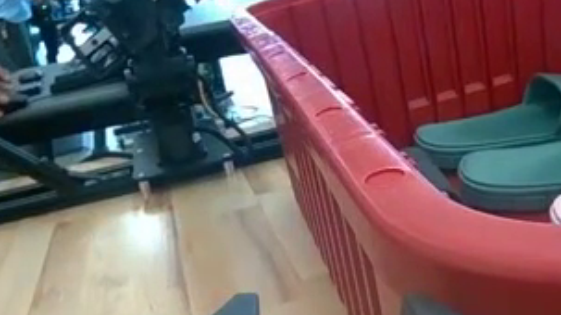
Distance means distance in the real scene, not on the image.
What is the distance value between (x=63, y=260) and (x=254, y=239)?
199 millimetres

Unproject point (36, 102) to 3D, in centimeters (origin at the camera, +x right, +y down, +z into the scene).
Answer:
(-44.3, -9.7, 110.5)

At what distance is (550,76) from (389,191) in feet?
1.732

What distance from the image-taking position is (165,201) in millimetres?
713

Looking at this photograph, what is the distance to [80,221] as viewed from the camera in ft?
2.286

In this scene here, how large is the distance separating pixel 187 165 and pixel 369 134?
600 millimetres

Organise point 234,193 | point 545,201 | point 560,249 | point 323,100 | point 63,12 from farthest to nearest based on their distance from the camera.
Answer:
point 234,193 → point 63,12 → point 545,201 → point 323,100 → point 560,249

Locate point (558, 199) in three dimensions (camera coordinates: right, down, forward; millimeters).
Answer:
(208, 32, 447)

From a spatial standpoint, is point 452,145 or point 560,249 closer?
point 560,249

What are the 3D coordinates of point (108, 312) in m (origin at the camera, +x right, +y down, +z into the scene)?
(-0.144, 0.130, 0.497)

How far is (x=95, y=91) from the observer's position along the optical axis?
110.5cm

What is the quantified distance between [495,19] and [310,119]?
498mm

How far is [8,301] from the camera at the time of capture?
1.787ft

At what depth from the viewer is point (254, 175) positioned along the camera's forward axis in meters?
0.742

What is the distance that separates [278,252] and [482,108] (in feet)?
0.937

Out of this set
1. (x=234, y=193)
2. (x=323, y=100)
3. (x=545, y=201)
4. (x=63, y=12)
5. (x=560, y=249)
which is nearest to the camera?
(x=560, y=249)

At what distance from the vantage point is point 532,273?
0.095 metres

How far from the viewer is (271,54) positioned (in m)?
0.326

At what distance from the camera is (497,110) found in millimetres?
664

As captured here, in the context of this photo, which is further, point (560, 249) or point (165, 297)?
point (165, 297)

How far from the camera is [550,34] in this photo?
0.651 meters

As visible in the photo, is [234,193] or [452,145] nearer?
[452,145]

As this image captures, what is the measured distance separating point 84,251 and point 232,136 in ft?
0.939
